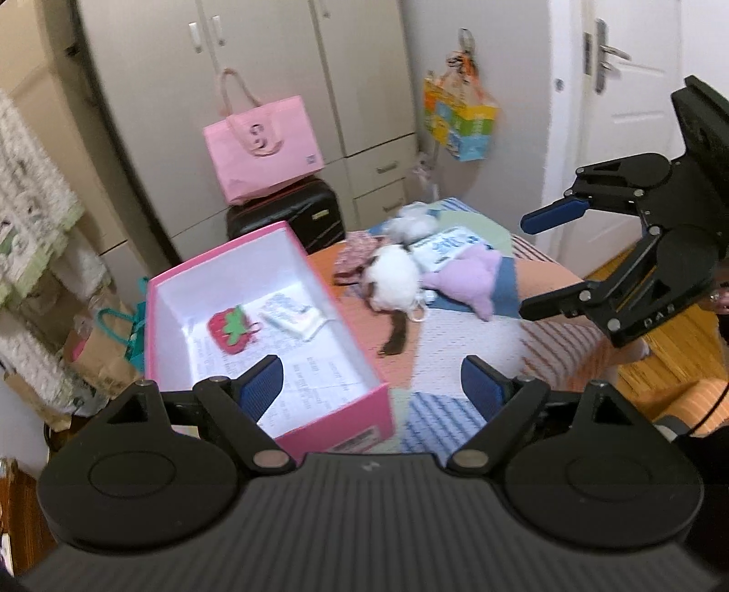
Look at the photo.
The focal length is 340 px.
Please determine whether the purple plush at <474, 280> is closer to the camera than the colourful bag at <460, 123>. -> Yes
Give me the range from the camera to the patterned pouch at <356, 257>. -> It's roughly 46.0 cm from the lens.
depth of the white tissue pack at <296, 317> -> About 42.9 cm.
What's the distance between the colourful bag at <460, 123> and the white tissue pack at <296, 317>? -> Best guess: 80.5 cm.
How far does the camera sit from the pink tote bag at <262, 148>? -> It's about 93.7 cm away.
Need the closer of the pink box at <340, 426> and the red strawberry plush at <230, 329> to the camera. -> Going with the pink box.
